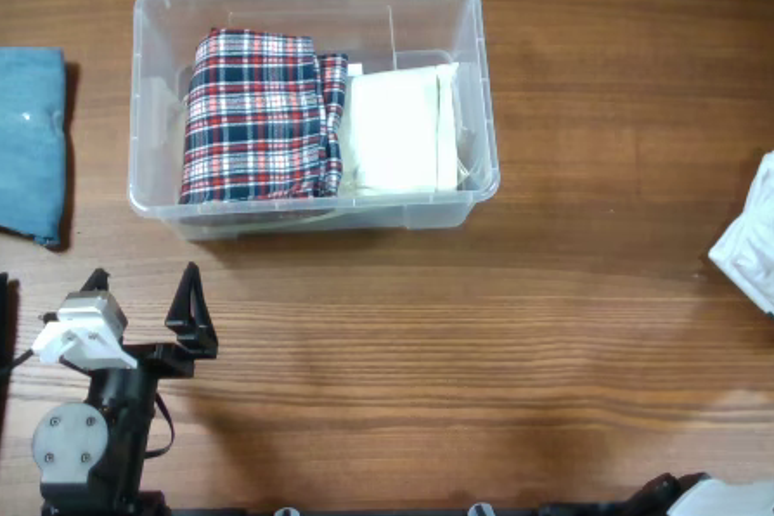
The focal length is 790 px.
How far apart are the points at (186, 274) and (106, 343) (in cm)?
9.3
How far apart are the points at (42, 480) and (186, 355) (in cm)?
17.7
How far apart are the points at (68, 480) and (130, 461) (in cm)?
8.9
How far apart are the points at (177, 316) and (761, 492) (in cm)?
47.9
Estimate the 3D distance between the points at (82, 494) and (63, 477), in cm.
1.9
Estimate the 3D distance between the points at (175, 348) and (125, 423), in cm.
8.5
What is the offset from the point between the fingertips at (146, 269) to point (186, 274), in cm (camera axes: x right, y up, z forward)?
4.5, -0.4, -2.9
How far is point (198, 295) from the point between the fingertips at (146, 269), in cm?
6.1
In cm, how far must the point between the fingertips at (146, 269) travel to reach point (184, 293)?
7.1
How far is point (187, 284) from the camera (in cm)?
71.7
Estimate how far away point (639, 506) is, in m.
0.727
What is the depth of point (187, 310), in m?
0.691
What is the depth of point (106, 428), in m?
0.591
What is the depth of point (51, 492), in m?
0.574
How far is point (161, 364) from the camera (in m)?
0.693
